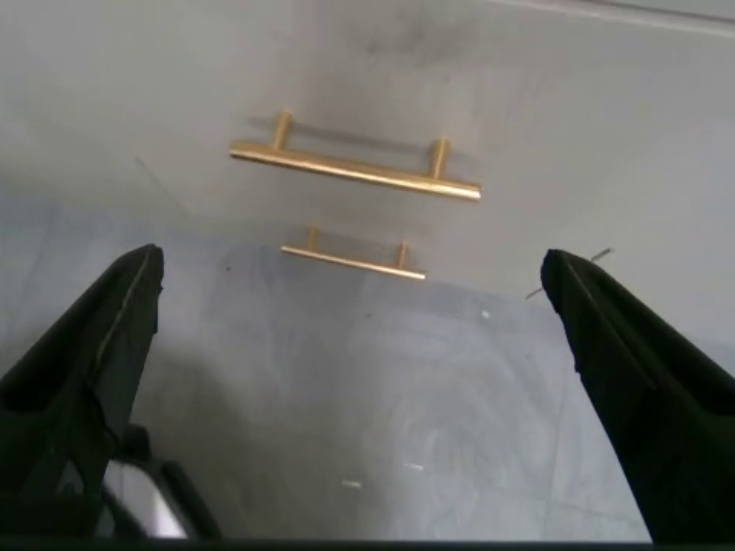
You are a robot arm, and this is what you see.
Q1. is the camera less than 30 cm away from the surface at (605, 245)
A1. nope

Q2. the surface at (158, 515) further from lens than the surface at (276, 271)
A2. nope

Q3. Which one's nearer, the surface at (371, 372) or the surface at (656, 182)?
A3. the surface at (656, 182)

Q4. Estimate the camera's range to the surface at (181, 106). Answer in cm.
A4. around 32.7 cm

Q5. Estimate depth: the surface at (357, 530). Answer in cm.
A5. around 67.6 cm

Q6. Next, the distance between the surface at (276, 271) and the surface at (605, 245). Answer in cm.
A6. around 44.0 cm

